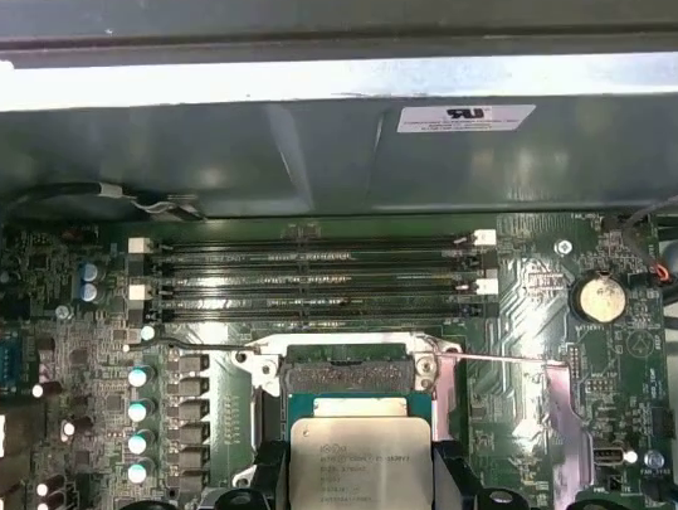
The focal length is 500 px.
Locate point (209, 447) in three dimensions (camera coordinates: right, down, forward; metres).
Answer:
(-0.058, 0.086, 0.218)

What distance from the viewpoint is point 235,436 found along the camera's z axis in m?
0.219

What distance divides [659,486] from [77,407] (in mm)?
261

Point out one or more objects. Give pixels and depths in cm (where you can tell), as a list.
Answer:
- cpu [359,485]: 14.8 cm
- thin wire locking lever [508,360]
- case wall [306,150]: 14.0 cm

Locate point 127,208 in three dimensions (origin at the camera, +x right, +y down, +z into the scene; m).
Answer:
(-0.090, -0.020, 0.211)

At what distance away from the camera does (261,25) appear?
8.0 cm

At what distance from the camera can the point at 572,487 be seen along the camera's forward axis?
0.707ft

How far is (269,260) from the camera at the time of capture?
0.742 ft

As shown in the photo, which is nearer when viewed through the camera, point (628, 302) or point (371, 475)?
point (371, 475)

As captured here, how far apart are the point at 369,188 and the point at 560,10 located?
0.362 feet

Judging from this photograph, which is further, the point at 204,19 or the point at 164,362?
the point at 164,362

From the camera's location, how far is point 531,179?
0.589ft

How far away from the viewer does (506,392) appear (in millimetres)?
221

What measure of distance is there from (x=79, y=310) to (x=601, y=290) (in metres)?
0.235

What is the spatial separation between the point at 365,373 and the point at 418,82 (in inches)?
6.26

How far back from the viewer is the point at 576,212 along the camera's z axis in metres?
0.229

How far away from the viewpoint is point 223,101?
0.265 ft
